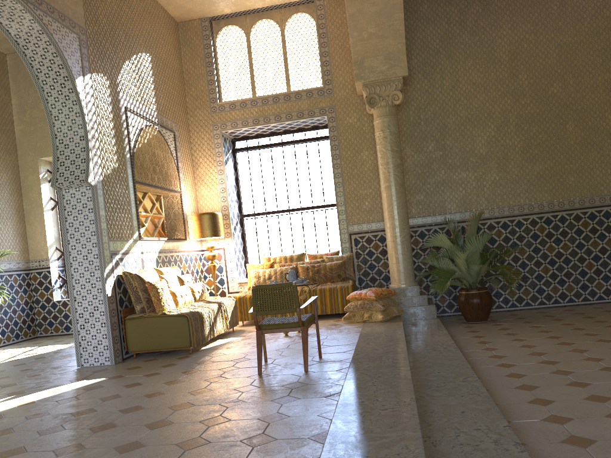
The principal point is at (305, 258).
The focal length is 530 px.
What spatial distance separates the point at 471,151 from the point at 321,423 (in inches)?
386

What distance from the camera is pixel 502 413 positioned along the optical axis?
203 inches

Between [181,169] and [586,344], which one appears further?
[181,169]

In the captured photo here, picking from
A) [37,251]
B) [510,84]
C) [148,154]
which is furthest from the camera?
[37,251]

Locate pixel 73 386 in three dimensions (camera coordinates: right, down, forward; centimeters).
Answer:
(-339, 186, 770)

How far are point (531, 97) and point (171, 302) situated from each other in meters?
9.58

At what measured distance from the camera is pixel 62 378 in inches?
330

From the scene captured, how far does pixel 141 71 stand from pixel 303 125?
14.6ft

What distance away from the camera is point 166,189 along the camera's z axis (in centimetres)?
1203

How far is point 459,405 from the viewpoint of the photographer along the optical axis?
5.54 m

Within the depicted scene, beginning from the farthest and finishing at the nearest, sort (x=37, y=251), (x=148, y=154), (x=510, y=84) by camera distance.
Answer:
(x=37, y=251)
(x=510, y=84)
(x=148, y=154)

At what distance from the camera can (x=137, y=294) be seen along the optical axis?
31.8 feet

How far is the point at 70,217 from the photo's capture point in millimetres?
9137

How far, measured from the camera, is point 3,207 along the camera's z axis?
46.1ft

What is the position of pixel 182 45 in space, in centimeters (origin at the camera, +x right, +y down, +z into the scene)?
(-325, -562, 1394)

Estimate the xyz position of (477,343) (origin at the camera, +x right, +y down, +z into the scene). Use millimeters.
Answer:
(3084, 1524, 9498)

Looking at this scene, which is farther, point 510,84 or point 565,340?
point 510,84

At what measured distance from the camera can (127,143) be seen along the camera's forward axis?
10465 millimetres

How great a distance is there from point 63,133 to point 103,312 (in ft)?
10.4

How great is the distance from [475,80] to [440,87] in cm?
84

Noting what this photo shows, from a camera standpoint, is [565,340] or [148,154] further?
[148,154]

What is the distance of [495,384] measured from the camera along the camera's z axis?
22.2 feet

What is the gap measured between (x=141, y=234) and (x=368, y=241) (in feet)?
18.4
